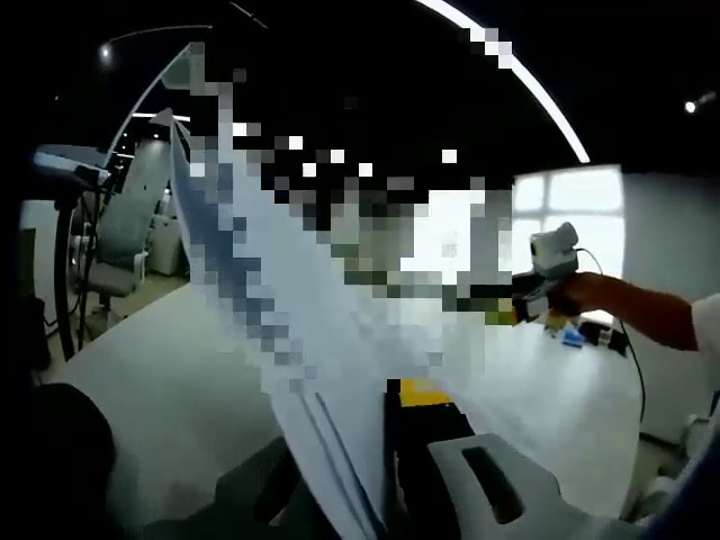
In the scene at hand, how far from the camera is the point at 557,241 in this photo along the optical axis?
0.270 m
